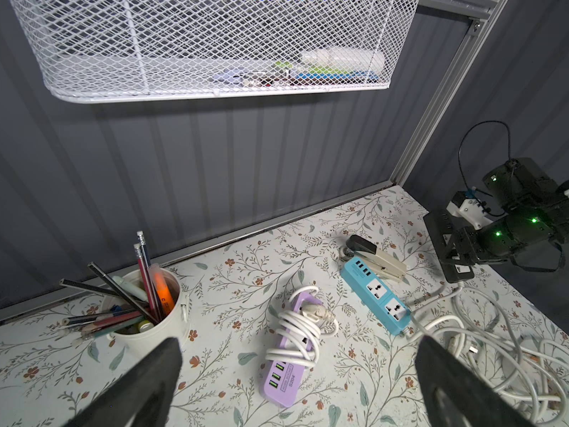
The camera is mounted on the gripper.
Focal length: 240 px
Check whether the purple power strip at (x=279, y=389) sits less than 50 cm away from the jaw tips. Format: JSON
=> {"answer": true}
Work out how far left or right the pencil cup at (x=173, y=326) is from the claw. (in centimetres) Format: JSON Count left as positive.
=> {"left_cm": 17.5}
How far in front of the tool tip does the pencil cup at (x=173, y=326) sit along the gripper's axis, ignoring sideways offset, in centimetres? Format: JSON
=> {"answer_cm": 17.1}
